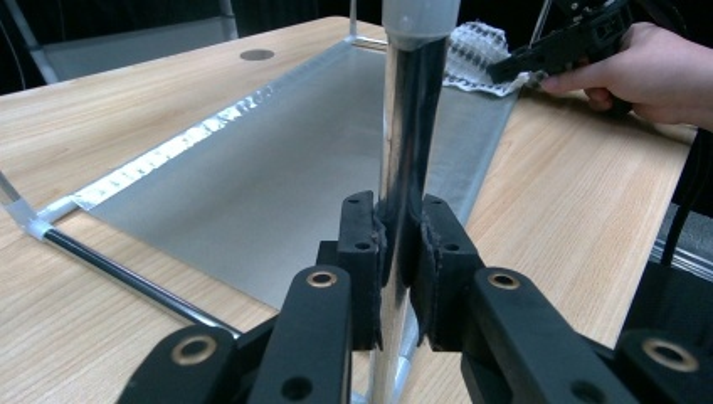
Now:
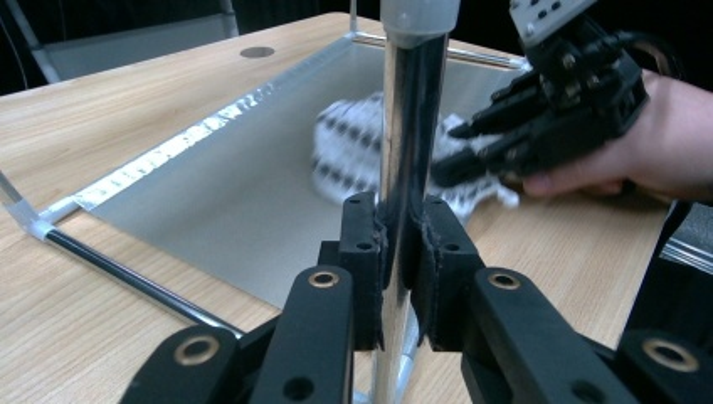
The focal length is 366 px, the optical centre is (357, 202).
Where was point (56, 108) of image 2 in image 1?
[55, 108]
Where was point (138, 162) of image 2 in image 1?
[137, 162]
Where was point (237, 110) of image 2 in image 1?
[237, 112]
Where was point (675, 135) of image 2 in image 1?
moved
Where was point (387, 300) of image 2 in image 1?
[385, 300]
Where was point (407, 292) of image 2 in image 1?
[406, 291]
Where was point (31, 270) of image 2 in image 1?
[28, 269]
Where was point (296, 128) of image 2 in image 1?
[296, 130]
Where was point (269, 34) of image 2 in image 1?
[269, 37]
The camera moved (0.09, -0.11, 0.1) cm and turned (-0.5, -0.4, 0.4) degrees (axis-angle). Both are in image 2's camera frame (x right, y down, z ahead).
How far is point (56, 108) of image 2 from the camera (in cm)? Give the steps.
In image 1: (55, 108)
Lens distortion: small
With the camera's turn undone = (55, 108) rotated by (0.5, 0.4, -0.4) degrees = (58, 107)
Disparity in x = 58 - 56 = 2 px, too small to triangulate
Depth ~ 39.4 cm
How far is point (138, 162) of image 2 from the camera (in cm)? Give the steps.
In image 1: (137, 162)
Lens distortion: small
With the camera's turn undone = (137, 162) rotated by (0.5, 0.4, -0.4) degrees = (140, 160)
Disparity in x = 140 - 138 = 2 px, too small to triangulate
Depth ~ 31.7 cm
